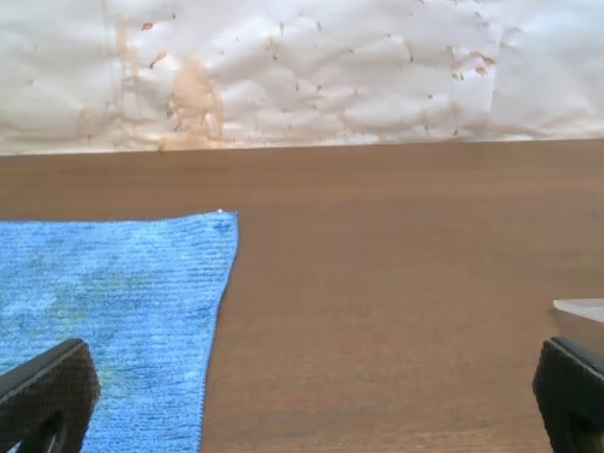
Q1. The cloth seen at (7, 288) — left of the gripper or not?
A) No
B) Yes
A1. B

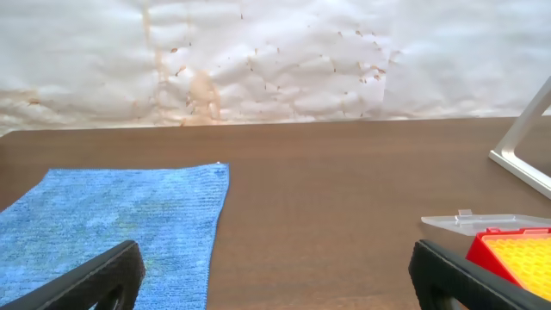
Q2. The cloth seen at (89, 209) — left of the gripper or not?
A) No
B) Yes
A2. B

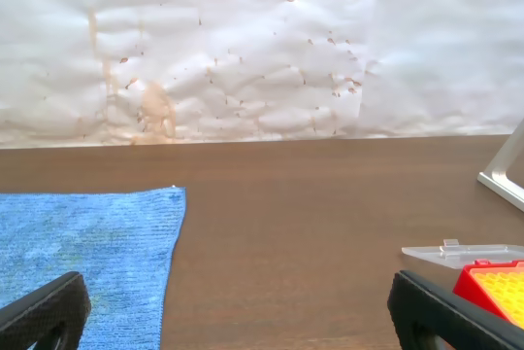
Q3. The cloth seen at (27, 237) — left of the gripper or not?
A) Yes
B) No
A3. A

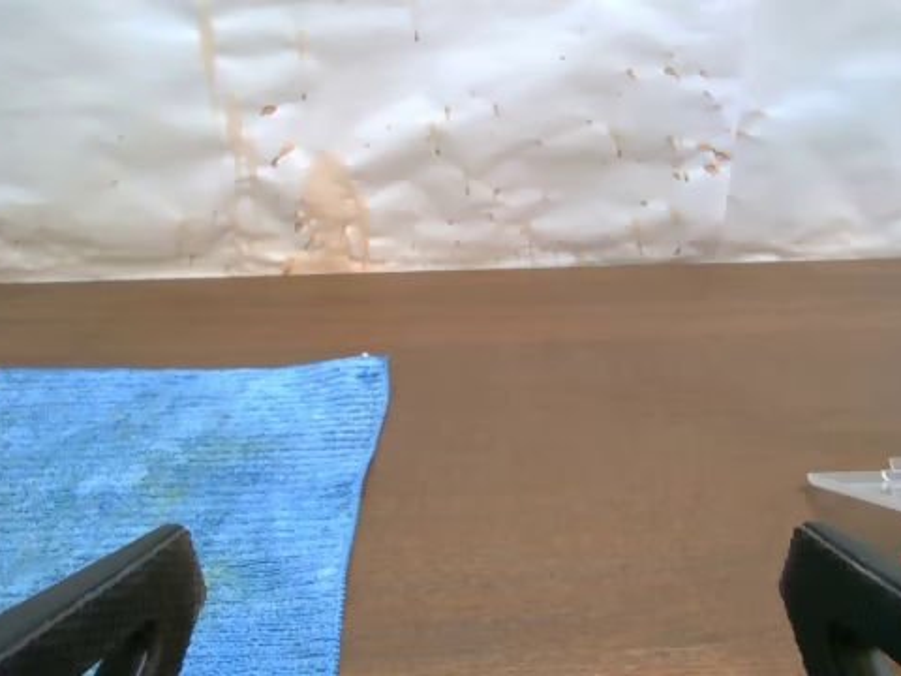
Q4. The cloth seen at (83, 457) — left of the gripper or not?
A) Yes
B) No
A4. A

